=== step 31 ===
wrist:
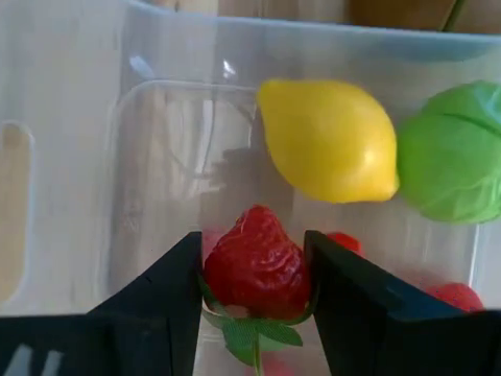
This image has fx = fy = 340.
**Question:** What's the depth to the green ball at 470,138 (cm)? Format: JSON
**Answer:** {"value_cm": 11.8}

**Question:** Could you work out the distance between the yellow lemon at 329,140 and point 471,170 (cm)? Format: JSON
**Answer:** {"value_cm": 4.7}

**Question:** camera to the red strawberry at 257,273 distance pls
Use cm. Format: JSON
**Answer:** {"value_cm": 8.8}

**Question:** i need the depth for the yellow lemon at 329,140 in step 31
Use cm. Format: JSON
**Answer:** {"value_cm": 12.1}

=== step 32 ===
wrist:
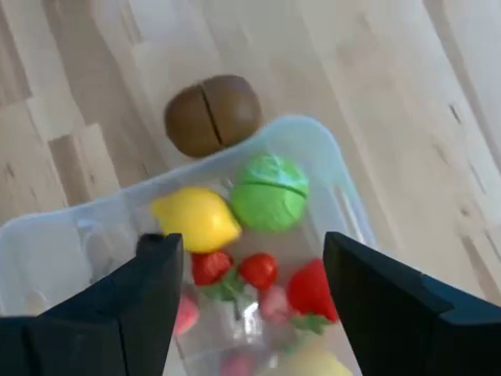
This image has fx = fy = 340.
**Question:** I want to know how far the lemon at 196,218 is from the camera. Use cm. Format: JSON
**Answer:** {"value_cm": 21.3}

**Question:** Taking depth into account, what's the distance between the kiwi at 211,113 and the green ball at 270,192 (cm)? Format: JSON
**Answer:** {"value_cm": 6.3}

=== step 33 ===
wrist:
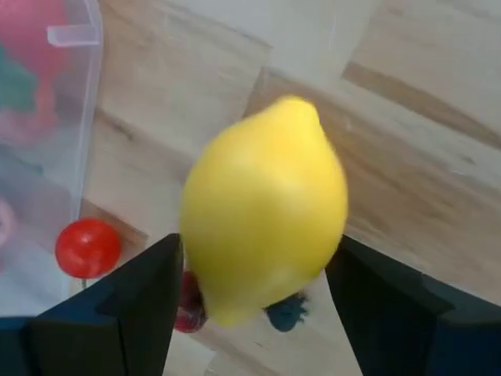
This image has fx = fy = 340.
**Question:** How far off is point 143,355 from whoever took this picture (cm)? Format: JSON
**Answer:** {"value_cm": 6.9}

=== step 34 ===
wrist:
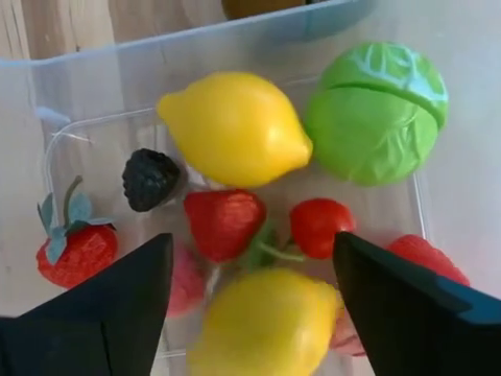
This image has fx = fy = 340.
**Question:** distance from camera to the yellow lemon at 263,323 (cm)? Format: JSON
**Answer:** {"value_cm": 11.9}

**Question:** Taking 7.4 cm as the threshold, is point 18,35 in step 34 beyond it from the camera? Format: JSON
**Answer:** {"value": true}

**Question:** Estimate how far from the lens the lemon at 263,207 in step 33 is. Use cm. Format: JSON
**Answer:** {"value_cm": 8.6}

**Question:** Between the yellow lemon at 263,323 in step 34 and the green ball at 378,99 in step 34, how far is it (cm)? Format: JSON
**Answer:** {"value_cm": 8.6}

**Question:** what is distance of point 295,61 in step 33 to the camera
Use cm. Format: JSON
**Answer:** {"value_cm": 9.6}

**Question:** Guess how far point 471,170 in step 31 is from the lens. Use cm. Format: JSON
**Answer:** {"value_cm": 11.8}

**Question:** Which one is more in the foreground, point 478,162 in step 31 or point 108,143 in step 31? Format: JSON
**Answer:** {"value": "point 478,162 in step 31"}

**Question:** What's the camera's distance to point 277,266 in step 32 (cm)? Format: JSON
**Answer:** {"value_cm": 23.7}

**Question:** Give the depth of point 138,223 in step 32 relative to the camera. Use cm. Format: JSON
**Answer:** {"value_cm": 25.0}

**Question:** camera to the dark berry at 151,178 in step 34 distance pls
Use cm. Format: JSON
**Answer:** {"value_cm": 14.0}

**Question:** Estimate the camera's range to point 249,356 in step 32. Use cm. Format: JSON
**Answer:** {"value_cm": 24.4}

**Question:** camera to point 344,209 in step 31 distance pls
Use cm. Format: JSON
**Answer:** {"value_cm": 16.2}

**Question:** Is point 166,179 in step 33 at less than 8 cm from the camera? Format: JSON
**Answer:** {"value": false}

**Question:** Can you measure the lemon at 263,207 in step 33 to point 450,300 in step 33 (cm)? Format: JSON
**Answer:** {"value_cm": 4.3}

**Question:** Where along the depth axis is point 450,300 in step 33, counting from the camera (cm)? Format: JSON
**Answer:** {"value_cm": 6.6}

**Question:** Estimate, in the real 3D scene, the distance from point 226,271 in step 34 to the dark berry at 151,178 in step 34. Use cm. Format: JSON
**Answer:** {"value_cm": 5.4}

